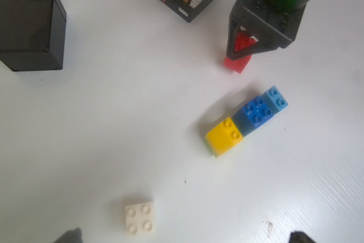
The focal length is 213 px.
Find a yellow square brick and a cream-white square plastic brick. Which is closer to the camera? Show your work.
Yellow square brick: at (224, 137), depth ≈ 26.8 cm
Cream-white square plastic brick: at (141, 217), depth ≈ 22.9 cm
Comparison: 22.9 < 26.8
Closer: cream-white square plastic brick
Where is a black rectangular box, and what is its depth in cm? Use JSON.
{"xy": [28, 28], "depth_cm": 27.8}
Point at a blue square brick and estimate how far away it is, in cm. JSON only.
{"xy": [254, 114], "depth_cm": 26.8}
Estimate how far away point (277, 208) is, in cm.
28.6
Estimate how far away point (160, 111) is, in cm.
31.1
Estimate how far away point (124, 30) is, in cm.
34.9
